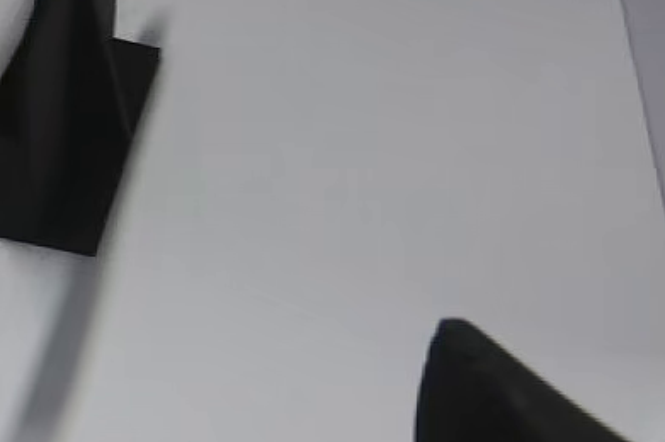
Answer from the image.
Distance the end effector must still advance to come level with the stand located at (65, 97)? Tell me briefly.
Answer: The stand located at (65, 97): 28.7 centimetres.
From the jaws, how far left or right is the stand located at (65, 97)? Tell me briefly.
Answer: 6.3 centimetres to the left, more or less.
